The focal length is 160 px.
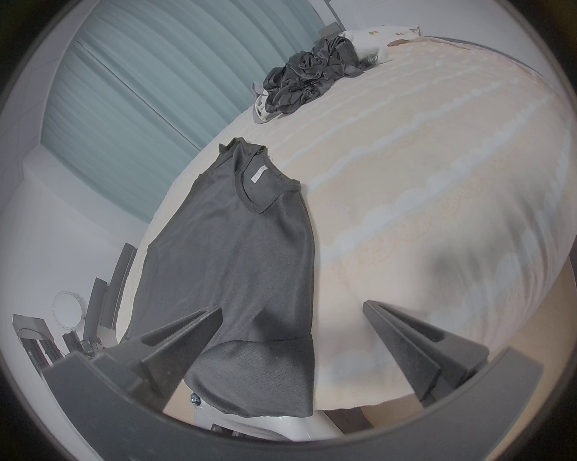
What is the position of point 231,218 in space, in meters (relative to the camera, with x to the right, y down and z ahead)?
(-0.082, -0.016, 0.214)

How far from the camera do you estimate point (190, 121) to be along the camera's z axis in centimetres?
117.2

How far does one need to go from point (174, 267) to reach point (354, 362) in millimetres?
318

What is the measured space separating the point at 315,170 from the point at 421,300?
154mm

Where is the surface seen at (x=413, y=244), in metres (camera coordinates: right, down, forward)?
(0.078, 0.009, 0.081)

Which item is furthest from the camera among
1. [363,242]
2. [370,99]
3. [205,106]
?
[205,106]

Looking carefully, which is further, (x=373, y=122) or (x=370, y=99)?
(x=370, y=99)

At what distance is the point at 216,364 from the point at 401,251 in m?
0.17

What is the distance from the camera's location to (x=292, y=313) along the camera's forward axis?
0.10 meters

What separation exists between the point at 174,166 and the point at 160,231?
4.762 ft

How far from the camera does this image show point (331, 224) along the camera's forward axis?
4.83 inches

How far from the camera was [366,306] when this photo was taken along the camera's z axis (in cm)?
7.8

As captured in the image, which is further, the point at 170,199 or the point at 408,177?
the point at 170,199

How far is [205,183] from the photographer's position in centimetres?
37.2

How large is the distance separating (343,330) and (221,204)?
25.0 centimetres

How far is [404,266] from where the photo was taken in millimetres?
79

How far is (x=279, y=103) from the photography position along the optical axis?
31.1cm

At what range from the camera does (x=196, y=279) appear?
0.633 feet

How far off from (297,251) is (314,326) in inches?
2.24

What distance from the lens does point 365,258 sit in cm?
9.5

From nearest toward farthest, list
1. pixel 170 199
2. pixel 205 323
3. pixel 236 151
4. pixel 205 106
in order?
1. pixel 205 323
2. pixel 236 151
3. pixel 170 199
4. pixel 205 106

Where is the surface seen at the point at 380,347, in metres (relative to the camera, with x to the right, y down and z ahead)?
(0.051, 0.065, 0.065)

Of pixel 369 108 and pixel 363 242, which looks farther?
pixel 369 108
